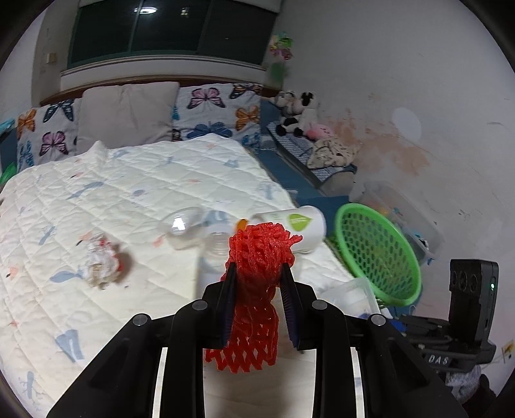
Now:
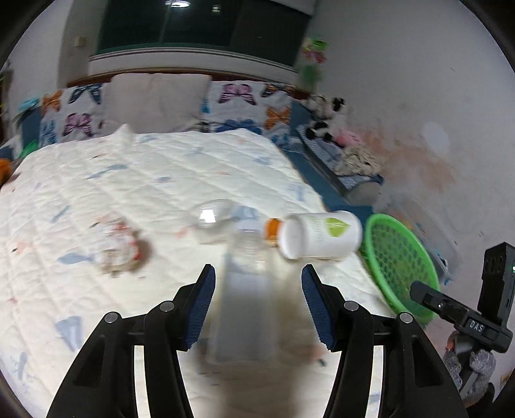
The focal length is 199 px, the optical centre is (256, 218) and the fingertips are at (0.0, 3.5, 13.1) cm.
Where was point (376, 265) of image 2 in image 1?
[349, 253]
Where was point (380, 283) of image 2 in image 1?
[355, 271]
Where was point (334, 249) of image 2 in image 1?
[299, 242]
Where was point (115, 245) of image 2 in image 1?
[99, 259]
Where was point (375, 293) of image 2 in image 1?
[350, 281]
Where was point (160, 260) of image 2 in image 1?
[141, 269]
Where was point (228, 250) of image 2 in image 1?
[200, 253]
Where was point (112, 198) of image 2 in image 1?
[92, 215]
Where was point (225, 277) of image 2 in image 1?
[198, 279]
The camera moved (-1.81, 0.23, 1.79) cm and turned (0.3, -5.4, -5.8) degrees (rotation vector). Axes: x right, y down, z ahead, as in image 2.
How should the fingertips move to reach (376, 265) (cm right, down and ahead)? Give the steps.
Same point in image 1: (349, 253)
Lens distortion: too large to triangulate
Depth ~ 27.8 cm
Right of the camera ~ 19.7 cm
Down from the camera ~ 7.7 cm
From the fingertips = (right, down, depth) - fingertips = (19.7, 7.7, 27.8) - (0.0, 3.5, 13.1) = (19.7, 4.2, 14.7) cm
Between the fingers? no
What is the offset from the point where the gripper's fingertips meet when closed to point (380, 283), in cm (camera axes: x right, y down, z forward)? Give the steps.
Same point in image 1: (355, 271)
Lens distortion: too large to triangulate
Depth ~ 25.6 cm
Right of the camera ~ 19.5 cm
Down from the camera ~ 10.3 cm
From the fingertips = (right, down, depth) - fingertips = (19.5, 10.3, 25.6) - (0.0, 3.5, 13.1) = (19.5, 6.8, 12.5) cm
Between the fingers? no
